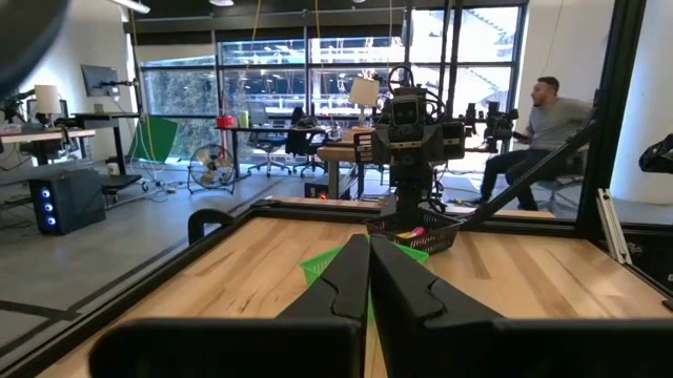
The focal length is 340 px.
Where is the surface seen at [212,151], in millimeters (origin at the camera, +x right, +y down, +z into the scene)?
(-1728, -560, 4669)

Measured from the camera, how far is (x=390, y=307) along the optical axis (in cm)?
7.9

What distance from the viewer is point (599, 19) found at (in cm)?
352.0

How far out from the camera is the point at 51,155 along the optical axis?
332.4cm

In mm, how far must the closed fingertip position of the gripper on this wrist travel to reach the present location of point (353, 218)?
673

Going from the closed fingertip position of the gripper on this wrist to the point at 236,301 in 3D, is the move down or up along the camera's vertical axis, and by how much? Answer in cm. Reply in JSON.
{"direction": "down", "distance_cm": 13.2}

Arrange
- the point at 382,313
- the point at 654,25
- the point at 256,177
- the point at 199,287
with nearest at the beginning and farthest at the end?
the point at 382,313, the point at 199,287, the point at 654,25, the point at 256,177

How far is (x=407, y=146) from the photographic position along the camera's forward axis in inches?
22.53

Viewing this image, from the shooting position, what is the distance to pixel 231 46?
15.769 feet

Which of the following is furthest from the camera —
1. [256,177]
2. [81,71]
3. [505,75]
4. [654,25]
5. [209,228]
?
[256,177]

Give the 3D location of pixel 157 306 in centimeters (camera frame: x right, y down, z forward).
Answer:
(-24.4, 15.3, 45.5)

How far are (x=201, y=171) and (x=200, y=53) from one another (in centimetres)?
171.8

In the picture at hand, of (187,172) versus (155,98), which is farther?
(155,98)

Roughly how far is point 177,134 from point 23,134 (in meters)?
2.26

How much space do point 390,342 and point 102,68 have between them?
468.5 centimetres

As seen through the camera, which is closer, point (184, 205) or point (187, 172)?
point (184, 205)

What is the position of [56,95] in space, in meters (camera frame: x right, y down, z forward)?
(-2.632, -0.909, 3.138)

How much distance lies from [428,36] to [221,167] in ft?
10.61

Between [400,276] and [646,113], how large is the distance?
4.56 metres

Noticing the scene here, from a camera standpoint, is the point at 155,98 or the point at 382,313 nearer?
the point at 382,313

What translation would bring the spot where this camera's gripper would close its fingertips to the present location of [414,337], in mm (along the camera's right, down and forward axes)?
(4, 8, -46)

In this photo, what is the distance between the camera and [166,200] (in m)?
4.05

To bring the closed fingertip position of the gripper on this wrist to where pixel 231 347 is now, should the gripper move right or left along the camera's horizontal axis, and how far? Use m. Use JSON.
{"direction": "left", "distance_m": 0.021}

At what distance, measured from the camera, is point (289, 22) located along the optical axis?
4612 millimetres

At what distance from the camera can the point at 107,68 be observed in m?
3.77

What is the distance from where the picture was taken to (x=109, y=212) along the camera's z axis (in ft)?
11.81

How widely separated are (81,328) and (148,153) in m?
5.15
